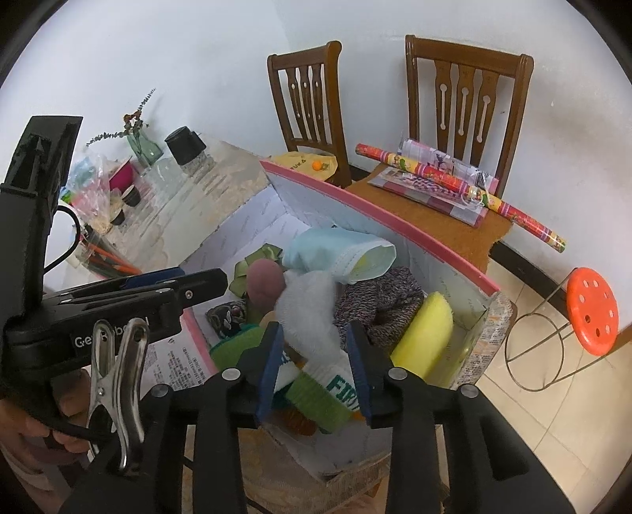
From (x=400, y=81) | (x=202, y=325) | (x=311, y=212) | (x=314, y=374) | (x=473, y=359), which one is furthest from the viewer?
(x=400, y=81)

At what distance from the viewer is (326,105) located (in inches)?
31.66

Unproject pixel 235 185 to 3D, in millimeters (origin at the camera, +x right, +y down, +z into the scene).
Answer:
(-160, -158, 441)

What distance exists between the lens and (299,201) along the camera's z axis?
0.276 metres

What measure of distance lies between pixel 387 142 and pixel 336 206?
102.5cm

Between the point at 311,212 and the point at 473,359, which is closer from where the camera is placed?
the point at 473,359

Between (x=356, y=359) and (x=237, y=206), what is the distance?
1.182 feet

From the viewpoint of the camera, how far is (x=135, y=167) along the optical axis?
2.620 feet

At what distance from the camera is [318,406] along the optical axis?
0.423 ft

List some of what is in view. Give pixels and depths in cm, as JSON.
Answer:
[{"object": "yellow sponge", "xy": [426, 344], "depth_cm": 13.5}, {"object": "pink-rimmed cardboard box", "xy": [379, 213], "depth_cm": 16.7}, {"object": "white fluffy cloth", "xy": [312, 312], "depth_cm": 15.0}]

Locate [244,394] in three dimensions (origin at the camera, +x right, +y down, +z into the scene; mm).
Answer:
(-24, 44, 72)

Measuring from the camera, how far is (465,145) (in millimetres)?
605

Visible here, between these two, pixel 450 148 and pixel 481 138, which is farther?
pixel 450 148

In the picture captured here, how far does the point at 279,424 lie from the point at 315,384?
2.36 inches

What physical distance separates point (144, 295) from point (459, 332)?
22.5 cm

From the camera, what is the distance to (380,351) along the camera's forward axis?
0.091 meters

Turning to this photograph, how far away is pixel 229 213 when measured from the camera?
387 mm

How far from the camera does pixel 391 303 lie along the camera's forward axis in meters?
0.160
